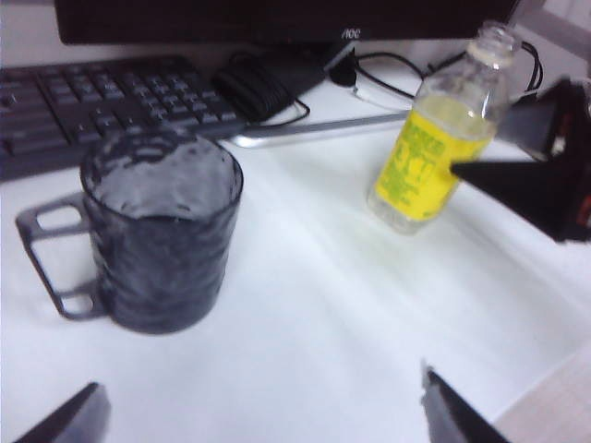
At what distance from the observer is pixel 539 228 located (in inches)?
10.88

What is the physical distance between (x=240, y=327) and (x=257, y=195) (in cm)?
13.0

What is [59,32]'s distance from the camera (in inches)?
11.95

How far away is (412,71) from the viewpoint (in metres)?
0.644

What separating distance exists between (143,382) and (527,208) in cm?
25.7

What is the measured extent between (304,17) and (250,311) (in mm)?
279

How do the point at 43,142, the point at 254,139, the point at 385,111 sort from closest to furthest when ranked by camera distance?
the point at 43,142, the point at 254,139, the point at 385,111

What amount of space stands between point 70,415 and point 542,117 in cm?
36.6

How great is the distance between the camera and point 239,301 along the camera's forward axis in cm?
27.6

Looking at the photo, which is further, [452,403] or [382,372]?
[382,372]

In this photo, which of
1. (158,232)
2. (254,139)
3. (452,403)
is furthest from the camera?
(254,139)

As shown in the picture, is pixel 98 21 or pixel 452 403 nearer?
pixel 452 403

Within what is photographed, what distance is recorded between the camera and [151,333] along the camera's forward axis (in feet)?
0.801

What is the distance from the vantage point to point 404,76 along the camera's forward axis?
623 millimetres

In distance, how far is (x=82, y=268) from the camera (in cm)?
26.5

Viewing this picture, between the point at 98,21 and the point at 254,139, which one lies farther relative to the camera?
the point at 254,139

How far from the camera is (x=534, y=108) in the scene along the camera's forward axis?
1.116 ft

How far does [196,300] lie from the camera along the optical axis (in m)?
0.237

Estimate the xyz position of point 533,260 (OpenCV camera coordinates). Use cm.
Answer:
(21.1, 3.5, 38.6)

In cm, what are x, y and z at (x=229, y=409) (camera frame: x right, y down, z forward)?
(-4.0, 10.1, 22.7)

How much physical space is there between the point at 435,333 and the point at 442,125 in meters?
0.147

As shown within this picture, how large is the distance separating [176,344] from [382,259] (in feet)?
0.563

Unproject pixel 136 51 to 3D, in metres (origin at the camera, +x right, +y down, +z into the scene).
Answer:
(-0.168, -0.173, 0.424)
